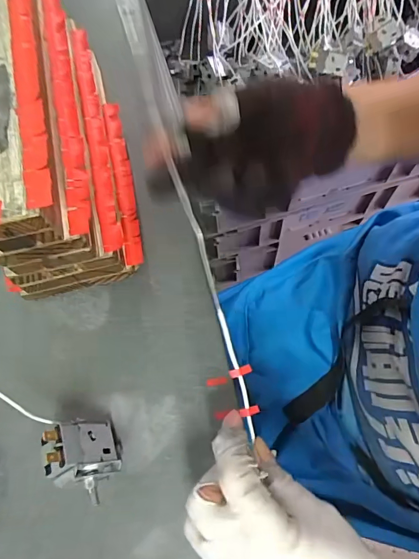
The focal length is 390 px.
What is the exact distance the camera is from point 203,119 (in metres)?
0.277

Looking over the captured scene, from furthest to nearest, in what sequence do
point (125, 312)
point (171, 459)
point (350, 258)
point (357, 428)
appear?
1. point (350, 258)
2. point (357, 428)
3. point (125, 312)
4. point (171, 459)

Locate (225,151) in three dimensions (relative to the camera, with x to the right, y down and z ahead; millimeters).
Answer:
(12, -91, 286)

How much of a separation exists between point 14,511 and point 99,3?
2.171 ft

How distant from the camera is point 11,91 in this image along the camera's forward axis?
10.63 inches

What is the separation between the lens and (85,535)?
284 millimetres

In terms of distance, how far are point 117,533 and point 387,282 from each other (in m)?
0.308

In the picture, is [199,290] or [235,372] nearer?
[235,372]

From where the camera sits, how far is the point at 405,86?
1.028ft

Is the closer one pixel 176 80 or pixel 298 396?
pixel 298 396

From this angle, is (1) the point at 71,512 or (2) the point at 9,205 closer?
(2) the point at 9,205

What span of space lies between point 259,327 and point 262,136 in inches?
7.97

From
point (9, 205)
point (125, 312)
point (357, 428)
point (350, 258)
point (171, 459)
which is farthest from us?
point (350, 258)

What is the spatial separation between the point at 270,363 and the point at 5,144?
307mm

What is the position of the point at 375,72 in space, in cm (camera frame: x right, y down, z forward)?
(28.3, -35.0, 67.2)

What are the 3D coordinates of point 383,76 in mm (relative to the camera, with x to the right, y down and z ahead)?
(276, -319, 622)

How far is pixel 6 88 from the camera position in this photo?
27.0cm

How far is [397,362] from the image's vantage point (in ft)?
1.058

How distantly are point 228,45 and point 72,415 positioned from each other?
601mm

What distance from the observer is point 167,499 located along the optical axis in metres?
0.287

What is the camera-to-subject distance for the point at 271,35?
63.5 cm

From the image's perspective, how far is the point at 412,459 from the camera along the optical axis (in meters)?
0.315

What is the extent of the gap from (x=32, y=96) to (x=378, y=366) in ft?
1.109
